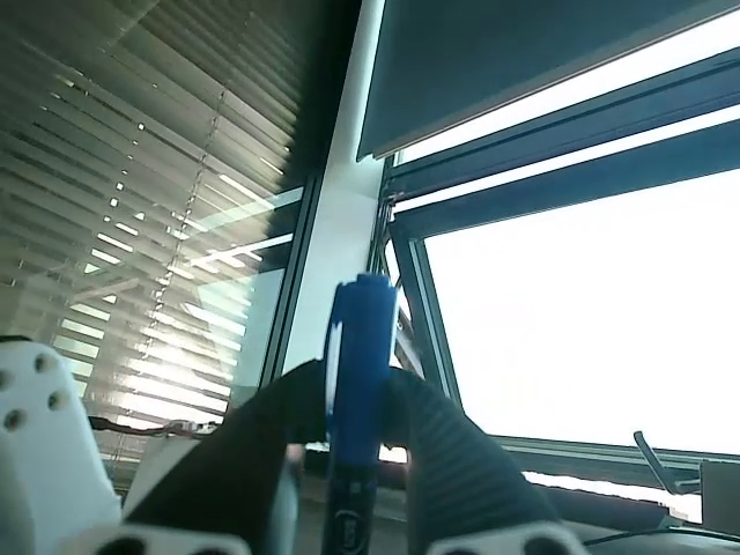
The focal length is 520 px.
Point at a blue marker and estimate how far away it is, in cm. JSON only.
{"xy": [359, 372], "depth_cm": 11.8}
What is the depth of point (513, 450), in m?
0.930
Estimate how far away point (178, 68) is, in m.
0.700
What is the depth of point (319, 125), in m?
0.882
